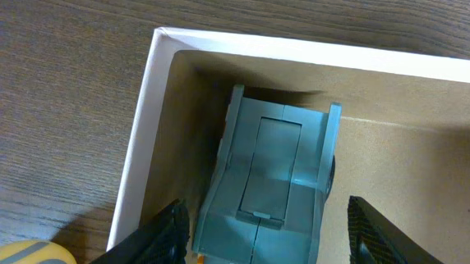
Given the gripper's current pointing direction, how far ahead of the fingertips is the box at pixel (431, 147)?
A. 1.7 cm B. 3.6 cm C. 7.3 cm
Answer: C
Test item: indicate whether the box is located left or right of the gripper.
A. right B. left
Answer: A
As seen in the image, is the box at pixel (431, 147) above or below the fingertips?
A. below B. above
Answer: B
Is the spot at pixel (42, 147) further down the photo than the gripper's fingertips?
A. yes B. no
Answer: B
